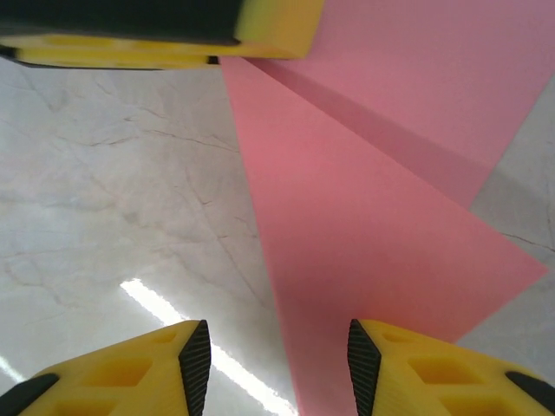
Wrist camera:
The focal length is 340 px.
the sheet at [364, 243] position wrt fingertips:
1.2 inches to the right, 0.3 inches up, 1.4 inches forward.
